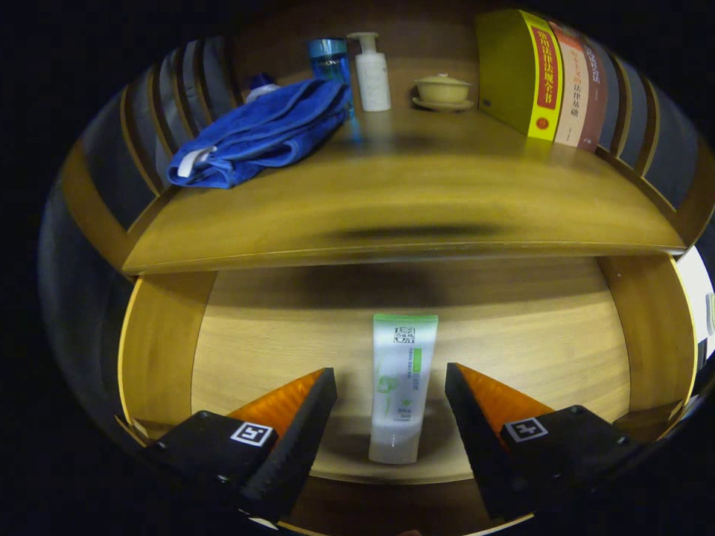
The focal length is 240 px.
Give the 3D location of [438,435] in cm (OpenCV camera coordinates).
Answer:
(5.7, 15.2, 13.5)

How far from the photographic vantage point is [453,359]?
174 mm

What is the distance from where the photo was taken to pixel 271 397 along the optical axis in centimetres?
10.4

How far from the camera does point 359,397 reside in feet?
0.556

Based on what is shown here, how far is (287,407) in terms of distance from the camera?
0.096 m

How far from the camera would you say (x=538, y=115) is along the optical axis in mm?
155

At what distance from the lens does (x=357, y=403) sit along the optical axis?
16.6 centimetres

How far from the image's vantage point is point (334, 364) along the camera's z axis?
19.0 centimetres

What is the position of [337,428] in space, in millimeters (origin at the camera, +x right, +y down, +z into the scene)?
(-22, 149, 153)

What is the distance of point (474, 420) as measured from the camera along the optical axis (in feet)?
0.262

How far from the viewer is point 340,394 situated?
0.567 ft

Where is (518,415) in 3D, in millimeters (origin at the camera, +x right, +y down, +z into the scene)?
(66, 74, 65)

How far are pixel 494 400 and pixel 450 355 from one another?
9.4 centimetres
